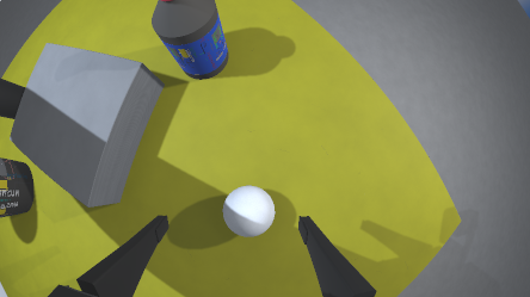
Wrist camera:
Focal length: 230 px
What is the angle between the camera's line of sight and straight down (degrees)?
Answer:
7°.
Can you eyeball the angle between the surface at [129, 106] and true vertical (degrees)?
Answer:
0°.
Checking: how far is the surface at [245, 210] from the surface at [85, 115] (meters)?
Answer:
0.219 meters.
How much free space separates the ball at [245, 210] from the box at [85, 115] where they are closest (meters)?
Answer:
0.142 meters.
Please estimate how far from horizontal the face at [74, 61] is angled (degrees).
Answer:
0°.
